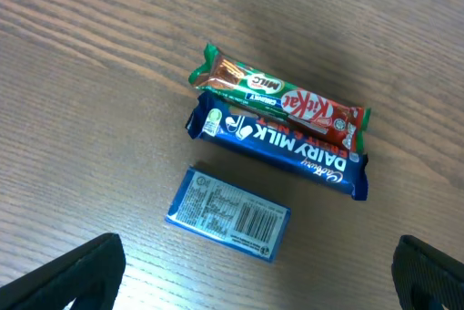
**Question:** Suppose the image is a map with north at the top. Is the blue packet at 216,210 north of the blue wrapper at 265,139?
**Answer:** no

**Question:** Printing this photo line by line beginning at the top, would the blue wrapper start printing later than the blue packet at 216,210?
**Answer:** no

